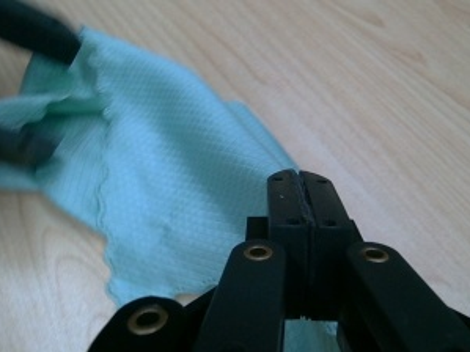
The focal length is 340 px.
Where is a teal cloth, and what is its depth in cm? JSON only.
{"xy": [167, 156], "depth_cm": 15.4}
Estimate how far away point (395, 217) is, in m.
0.17
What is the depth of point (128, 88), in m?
0.17
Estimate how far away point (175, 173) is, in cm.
15.0
